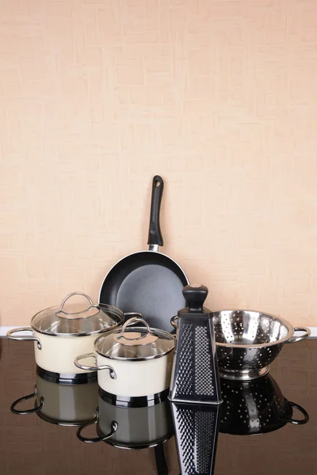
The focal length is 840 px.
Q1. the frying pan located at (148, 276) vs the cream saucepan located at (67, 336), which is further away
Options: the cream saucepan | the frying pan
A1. the frying pan

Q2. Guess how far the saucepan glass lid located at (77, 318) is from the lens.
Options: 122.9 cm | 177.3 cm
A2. 177.3 cm

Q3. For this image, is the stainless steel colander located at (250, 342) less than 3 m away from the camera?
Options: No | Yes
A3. Yes

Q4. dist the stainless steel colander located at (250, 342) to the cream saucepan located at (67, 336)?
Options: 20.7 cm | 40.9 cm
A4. 40.9 cm

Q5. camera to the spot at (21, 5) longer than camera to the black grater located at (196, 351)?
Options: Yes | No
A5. Yes

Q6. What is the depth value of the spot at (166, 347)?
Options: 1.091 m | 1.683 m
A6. 1.683 m

